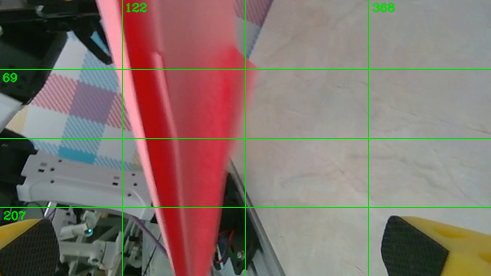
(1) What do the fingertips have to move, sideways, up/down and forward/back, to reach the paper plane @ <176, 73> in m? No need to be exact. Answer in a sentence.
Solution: You'd move 0.01 metres to the left, 0.04 metres up and 0.03 metres forward.
